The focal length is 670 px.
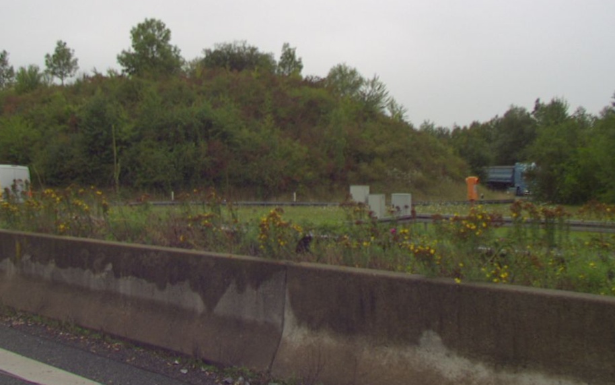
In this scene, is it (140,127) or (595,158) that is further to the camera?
(140,127)

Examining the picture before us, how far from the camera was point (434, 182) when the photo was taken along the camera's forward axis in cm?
6910

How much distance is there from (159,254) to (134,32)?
73746mm

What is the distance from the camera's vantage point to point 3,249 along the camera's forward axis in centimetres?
707

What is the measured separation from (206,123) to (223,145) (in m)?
2.59

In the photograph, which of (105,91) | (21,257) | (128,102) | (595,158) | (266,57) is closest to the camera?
(21,257)

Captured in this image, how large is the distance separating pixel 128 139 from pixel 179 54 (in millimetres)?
22836

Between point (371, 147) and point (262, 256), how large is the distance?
60548 millimetres

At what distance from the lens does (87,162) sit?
5553 cm

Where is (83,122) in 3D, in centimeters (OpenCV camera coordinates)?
(-1937, -583, 5570)

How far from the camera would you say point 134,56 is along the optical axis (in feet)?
245

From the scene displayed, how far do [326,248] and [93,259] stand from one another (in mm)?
2157

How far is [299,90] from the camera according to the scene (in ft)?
250

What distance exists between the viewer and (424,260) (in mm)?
5007

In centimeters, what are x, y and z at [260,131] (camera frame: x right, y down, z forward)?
(-450, -566, 6363)

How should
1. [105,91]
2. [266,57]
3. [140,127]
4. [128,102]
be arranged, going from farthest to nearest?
1. [266,57]
2. [105,91]
3. [128,102]
4. [140,127]

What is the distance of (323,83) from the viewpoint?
77396mm

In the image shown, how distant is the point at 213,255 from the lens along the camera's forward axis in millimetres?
6221

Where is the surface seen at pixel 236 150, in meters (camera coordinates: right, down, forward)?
(-6.45, -3.69, 59.75)

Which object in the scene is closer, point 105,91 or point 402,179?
point 402,179

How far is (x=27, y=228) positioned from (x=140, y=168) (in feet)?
164

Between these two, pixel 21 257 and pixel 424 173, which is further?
pixel 424 173

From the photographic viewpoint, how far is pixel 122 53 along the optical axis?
74955 millimetres
